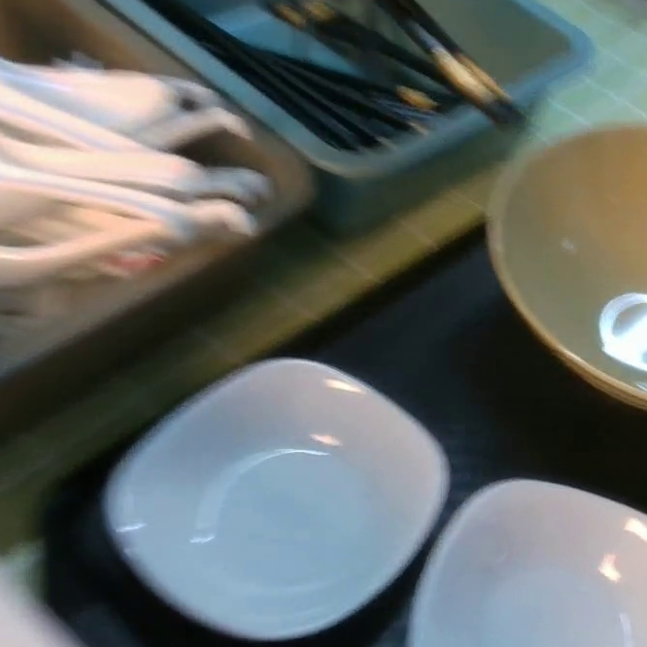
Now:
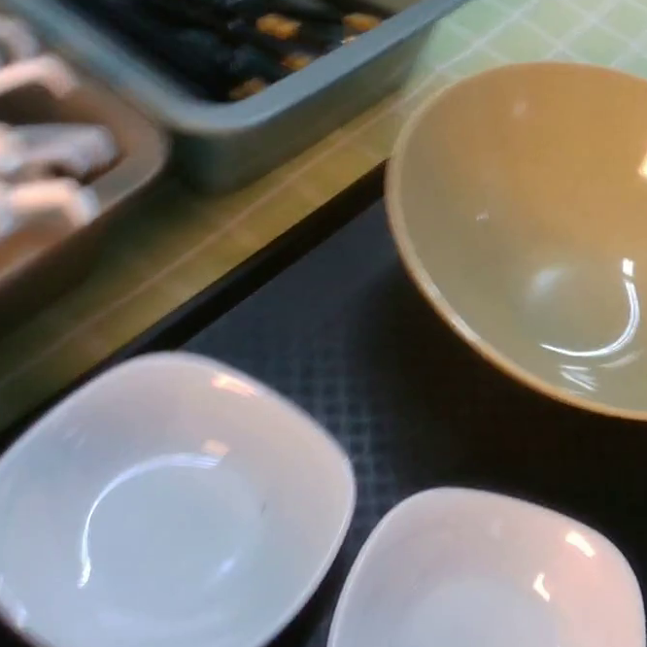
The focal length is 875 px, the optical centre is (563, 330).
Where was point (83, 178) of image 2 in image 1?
[248, 207]
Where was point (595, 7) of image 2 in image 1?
out of view
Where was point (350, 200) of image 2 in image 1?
[459, 243]
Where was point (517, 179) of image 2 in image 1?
[605, 223]
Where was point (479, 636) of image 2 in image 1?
[554, 612]
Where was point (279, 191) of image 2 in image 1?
[400, 236]
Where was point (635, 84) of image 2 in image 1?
out of view
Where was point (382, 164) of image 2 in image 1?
[488, 215]
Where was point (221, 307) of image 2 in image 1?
[346, 325]
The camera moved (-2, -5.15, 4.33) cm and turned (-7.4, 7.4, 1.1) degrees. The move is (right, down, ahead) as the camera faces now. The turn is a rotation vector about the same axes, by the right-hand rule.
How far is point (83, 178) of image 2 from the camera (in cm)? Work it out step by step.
Same point in image 1: (248, 207)
Lens distortion: small
Corrected for the turn = (248, 207) rotated by (7.4, -7.4, -1.1) degrees = (98, 86)
Disparity in y = 86 − 178 = -92 px
Pixels from centre = 86 − 330 = -244 px
Depth = (focal length × move down − pixels from centre × move ahead) ÷ disparity = (875 × (-5.15) − (-244) × 4.33) ÷ (-92) = (-4506.25 − (-1056.52)) ÷ (-92) = -3449.73 ÷ (-92) = 37.5 cm
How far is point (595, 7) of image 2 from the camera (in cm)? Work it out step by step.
Same point in image 1: out of view, so can't triangulate
Depth by eye ≈ 67.8 cm
